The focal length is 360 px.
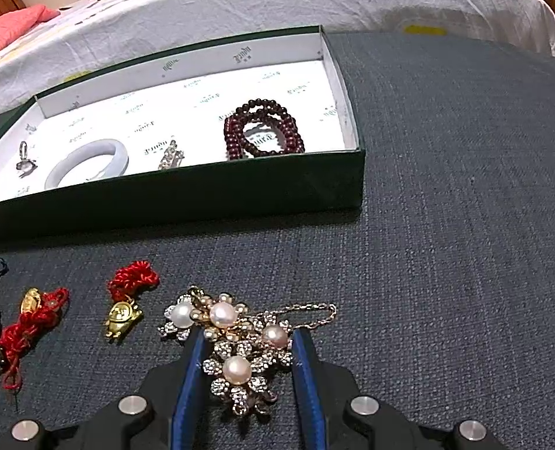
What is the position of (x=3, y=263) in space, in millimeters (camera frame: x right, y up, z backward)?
(-172, -21, -178)

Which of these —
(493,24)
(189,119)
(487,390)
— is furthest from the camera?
(493,24)

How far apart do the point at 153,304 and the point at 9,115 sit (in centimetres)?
59.1

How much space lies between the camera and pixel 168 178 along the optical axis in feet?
0.52

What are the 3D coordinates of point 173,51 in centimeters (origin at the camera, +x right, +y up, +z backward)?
(-9.7, 17.1, -30.9)

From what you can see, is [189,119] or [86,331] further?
[189,119]

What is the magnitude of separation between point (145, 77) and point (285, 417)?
1.092 feet

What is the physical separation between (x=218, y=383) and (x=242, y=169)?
0.09 metres

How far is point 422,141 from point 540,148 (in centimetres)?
9.3

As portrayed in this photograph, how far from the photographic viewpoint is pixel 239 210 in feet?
0.58

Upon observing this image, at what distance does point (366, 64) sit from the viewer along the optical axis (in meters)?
0.32

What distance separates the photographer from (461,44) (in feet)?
1.22

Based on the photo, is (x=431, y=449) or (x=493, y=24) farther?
(x=493, y=24)

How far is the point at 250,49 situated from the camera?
0.31 m

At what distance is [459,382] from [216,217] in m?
0.14

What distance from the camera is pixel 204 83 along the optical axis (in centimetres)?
31.0

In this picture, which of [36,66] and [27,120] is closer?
[27,120]

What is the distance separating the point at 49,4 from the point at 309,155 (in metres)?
2.37

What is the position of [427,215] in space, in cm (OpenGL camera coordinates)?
(7.4, 0.5, -16.8)

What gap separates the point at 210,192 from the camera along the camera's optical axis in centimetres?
16.6

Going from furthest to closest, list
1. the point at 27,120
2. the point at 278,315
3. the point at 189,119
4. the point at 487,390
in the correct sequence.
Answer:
the point at 27,120 → the point at 189,119 → the point at 278,315 → the point at 487,390

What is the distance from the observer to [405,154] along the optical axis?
204 millimetres

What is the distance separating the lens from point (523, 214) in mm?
159
